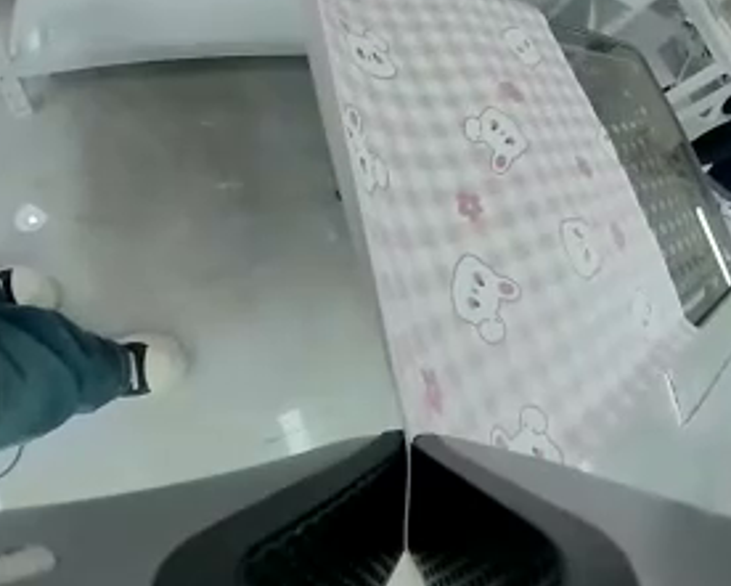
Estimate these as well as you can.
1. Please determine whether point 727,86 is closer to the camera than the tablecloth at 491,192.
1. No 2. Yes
1.
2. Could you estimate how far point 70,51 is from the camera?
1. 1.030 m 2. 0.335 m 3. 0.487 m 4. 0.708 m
4.
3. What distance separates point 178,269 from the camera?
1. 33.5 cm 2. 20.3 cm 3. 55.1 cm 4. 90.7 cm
4.
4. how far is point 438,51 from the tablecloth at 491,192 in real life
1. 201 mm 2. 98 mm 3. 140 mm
1.
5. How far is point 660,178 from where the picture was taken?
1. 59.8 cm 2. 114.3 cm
1.
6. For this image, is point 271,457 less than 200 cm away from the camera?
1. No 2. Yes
2.
